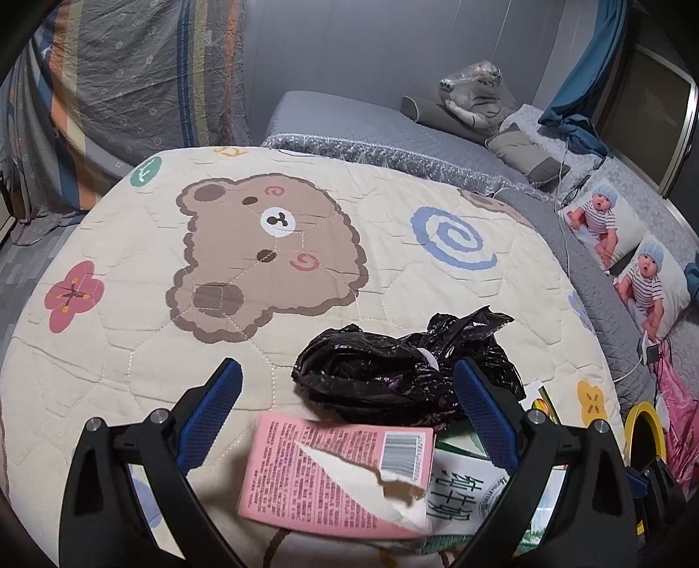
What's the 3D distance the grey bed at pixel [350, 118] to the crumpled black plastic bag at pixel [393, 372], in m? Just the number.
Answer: 1.199
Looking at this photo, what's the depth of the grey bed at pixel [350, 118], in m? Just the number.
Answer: 1.039
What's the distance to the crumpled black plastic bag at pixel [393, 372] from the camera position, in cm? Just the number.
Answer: 13.3
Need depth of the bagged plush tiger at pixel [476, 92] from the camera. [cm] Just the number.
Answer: 127.9
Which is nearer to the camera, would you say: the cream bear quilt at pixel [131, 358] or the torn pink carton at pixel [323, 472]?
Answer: torn pink carton
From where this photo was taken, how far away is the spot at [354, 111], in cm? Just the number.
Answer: 117.3
